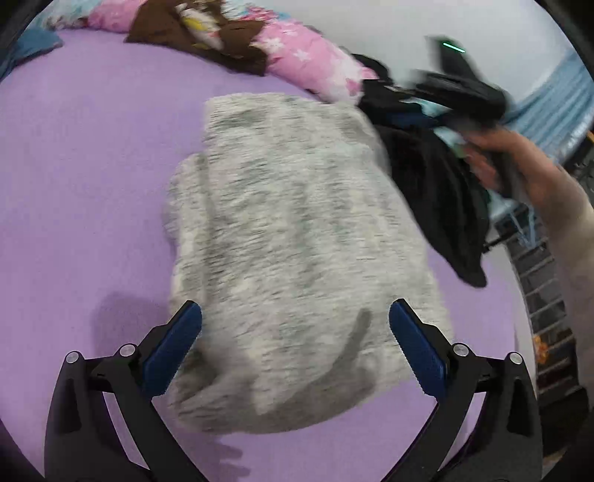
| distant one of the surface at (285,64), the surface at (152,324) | the surface at (285,64) |
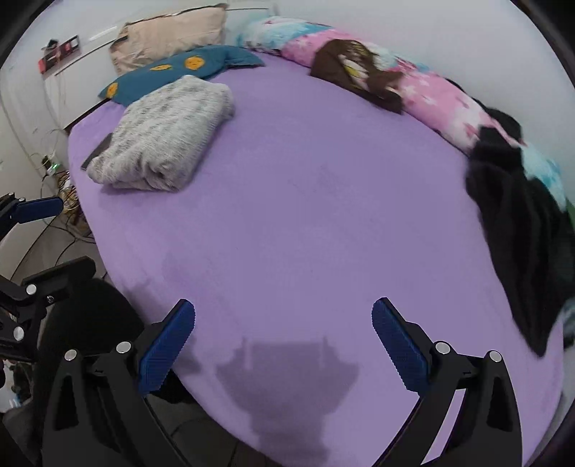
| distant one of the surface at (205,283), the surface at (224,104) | the surface at (224,104) |
